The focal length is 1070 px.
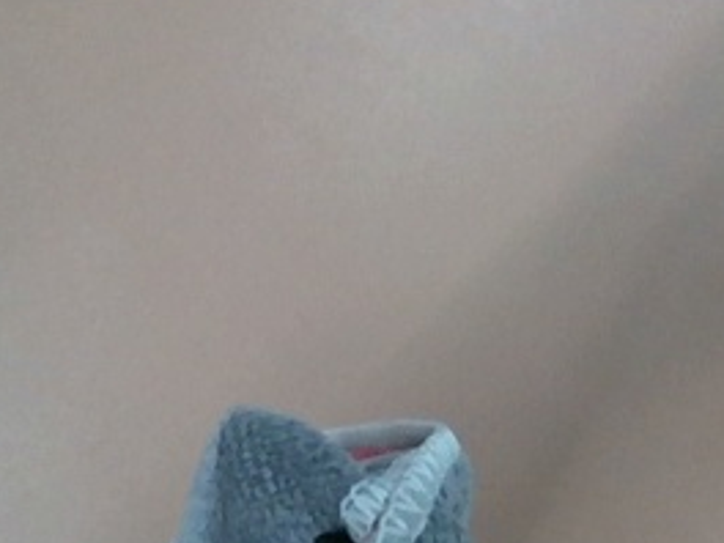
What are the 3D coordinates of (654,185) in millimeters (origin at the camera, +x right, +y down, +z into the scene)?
(141, -42, 503)

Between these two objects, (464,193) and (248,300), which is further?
(464,193)

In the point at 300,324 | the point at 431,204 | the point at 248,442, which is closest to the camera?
the point at 248,442

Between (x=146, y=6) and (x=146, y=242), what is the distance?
102 millimetres

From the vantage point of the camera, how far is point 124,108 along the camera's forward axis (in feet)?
1.384

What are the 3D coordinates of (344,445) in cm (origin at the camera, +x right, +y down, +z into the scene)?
(-0.3, 2.8, 17.5)

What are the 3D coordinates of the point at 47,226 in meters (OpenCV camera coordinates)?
(-0.115, -0.017, 0.398)

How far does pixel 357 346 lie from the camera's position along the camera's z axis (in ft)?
1.400

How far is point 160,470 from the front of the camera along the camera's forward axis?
38.7 centimetres

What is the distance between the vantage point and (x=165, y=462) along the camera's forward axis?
1.275 ft

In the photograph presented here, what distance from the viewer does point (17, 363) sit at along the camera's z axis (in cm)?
38.1

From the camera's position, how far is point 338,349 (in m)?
0.424

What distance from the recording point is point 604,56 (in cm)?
51.6

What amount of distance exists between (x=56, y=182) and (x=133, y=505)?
0.400 feet

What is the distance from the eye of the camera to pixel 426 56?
0.479 meters

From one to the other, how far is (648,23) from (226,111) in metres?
0.234

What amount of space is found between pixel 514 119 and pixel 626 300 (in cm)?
9.7

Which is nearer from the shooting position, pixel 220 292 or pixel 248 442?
pixel 248 442

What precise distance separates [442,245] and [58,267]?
15.6cm

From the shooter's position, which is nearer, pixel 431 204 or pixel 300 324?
pixel 300 324

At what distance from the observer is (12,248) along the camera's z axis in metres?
0.391

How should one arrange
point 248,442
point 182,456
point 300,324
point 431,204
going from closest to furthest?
1. point 248,442
2. point 182,456
3. point 300,324
4. point 431,204

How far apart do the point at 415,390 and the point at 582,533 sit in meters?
0.091
